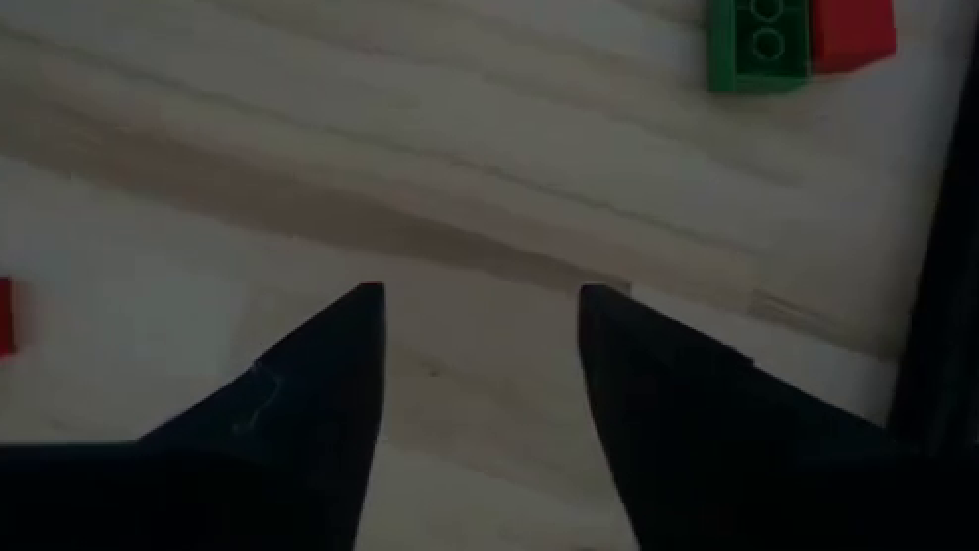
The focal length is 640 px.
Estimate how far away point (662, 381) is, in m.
0.076
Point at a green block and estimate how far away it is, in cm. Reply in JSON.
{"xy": [761, 56], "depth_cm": 25.7}
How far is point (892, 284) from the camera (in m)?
0.271
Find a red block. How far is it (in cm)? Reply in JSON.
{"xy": [853, 8], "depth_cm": 25.1}
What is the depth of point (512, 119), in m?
0.275
